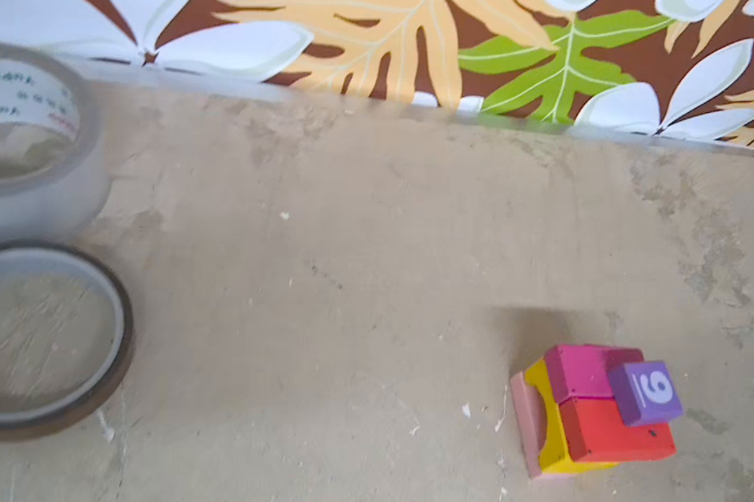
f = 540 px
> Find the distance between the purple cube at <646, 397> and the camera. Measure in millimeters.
~288 millimeters.
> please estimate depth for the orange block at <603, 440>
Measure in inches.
~11.2 inches.
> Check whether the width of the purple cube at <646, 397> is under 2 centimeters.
No.
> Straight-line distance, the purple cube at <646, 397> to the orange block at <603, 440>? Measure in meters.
~0.032 meters.
